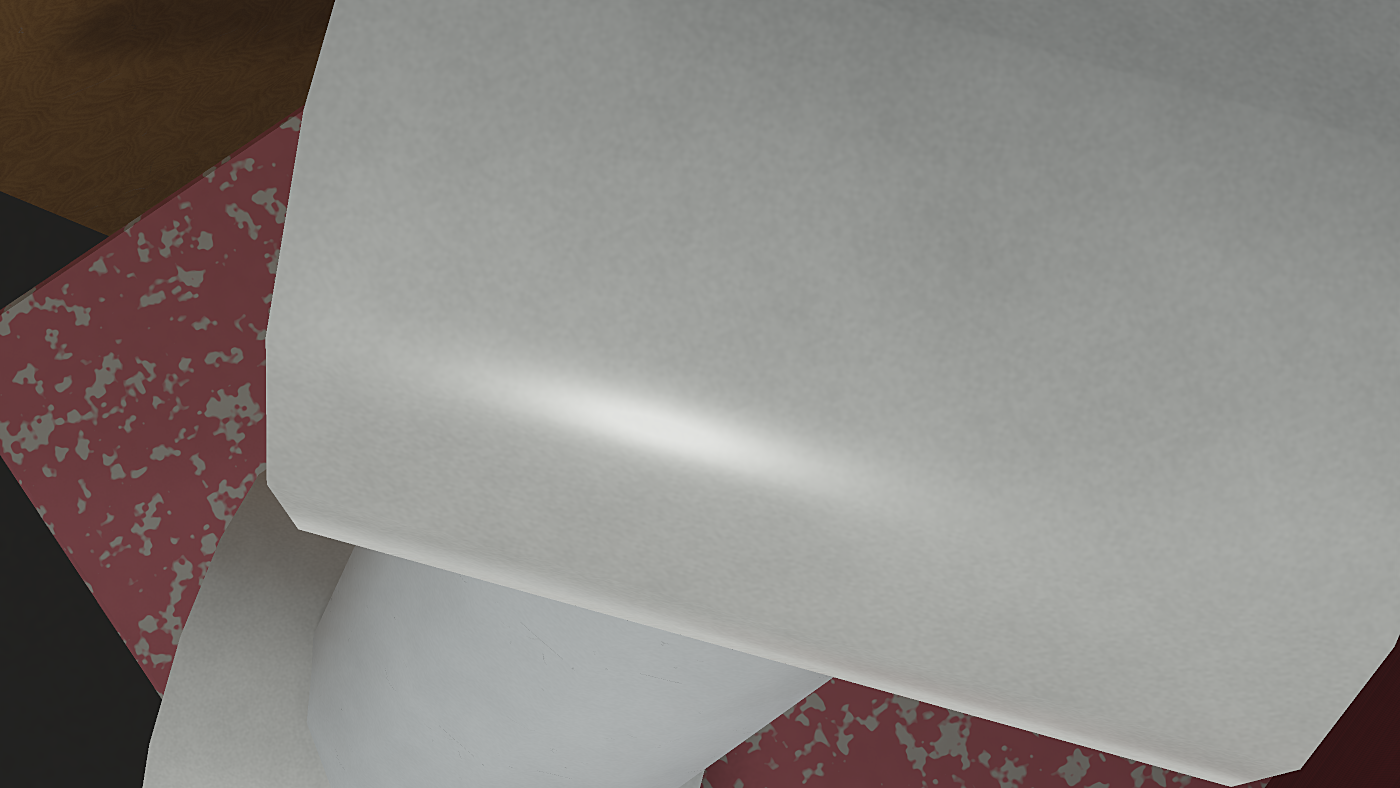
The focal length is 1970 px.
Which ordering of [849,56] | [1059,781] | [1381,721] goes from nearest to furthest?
[849,56]
[1381,721]
[1059,781]

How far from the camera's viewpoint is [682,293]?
7.31 inches

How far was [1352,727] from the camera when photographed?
58.5 centimetres

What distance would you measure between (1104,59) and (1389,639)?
6.2 centimetres

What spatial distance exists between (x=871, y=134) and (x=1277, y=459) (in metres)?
0.049

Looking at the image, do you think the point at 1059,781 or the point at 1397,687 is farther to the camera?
the point at 1059,781

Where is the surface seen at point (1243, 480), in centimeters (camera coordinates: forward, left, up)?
(18.6, -5.1, -0.8)

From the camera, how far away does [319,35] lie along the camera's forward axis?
38.28 inches

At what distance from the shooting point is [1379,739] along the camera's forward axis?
56.0 centimetres

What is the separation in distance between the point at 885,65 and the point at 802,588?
5.5 centimetres

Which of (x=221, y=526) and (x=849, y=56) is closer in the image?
(x=849, y=56)

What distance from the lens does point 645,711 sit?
0.943 feet

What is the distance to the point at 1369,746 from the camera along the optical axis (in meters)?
0.563

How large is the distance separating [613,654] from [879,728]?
0.366 m

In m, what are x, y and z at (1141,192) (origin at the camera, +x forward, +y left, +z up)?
(0.183, -0.041, 0.019)

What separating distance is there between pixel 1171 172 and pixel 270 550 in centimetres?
28.3

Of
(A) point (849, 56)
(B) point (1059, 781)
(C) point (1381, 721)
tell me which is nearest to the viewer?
(A) point (849, 56)

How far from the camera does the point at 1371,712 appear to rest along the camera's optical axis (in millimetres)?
579

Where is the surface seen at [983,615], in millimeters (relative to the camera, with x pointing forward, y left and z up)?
(200, -29, -22)

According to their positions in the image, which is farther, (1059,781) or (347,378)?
(1059,781)

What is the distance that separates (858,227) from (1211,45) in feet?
0.124

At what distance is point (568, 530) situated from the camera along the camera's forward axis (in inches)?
8.06

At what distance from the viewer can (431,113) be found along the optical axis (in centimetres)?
18.3
